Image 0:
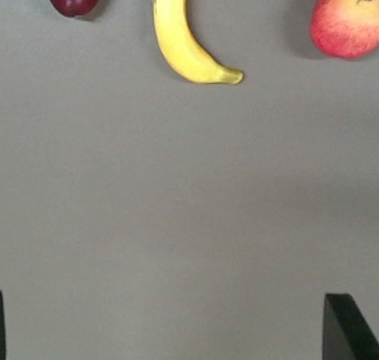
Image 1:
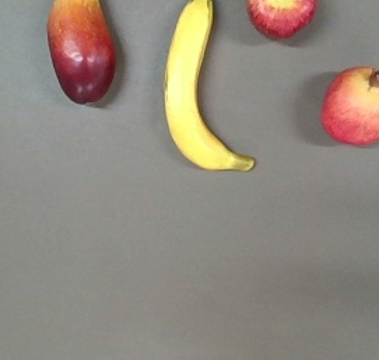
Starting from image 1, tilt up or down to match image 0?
Down
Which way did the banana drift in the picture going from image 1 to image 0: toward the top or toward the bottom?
Toward the top
